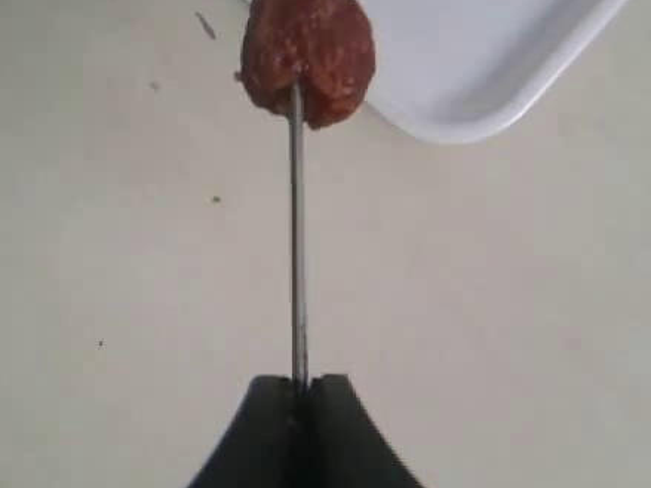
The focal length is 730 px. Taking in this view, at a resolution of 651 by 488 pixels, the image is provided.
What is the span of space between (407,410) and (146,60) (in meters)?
0.17

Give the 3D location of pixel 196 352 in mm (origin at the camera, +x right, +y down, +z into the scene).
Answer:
(-51, 42, 285)

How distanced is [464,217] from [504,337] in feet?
0.14

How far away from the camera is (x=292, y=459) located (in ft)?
0.33

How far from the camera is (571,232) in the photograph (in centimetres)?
24.4

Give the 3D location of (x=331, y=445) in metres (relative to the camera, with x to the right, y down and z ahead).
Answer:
(0.001, 0.025, 0.093)

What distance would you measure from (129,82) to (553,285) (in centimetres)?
18.3

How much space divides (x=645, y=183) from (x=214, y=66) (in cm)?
16.1

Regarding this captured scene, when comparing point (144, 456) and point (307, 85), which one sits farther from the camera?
point (144, 456)

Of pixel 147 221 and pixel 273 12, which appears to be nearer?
pixel 273 12

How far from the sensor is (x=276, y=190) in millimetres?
276

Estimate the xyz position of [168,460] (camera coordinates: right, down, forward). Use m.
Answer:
(-0.062, 0.085, 0.288)

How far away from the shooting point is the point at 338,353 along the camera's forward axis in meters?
0.27

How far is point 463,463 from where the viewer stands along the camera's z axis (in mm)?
253

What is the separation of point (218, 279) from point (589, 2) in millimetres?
163

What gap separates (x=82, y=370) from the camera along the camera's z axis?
30.2cm

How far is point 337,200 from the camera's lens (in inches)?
10.58

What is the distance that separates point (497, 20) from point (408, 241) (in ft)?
0.27

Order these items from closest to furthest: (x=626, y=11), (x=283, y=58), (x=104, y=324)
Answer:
(x=283, y=58)
(x=626, y=11)
(x=104, y=324)

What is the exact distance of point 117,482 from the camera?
295 mm

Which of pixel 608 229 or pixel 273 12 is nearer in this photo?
pixel 273 12

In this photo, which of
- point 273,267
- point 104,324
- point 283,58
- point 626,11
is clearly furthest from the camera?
point 104,324

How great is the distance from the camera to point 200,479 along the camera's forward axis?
8.5 cm
